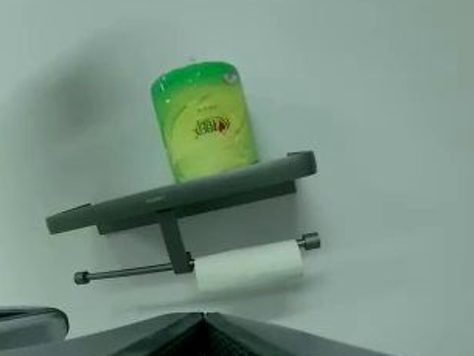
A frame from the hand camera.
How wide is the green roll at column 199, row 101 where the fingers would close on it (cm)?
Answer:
8.4 centimeters.
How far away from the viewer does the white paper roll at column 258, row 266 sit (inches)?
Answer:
8.5 inches.
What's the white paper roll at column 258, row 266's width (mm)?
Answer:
39 millimeters.
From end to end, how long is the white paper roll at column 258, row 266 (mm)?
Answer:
104 millimeters.
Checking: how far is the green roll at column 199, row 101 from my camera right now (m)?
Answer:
0.196 meters.
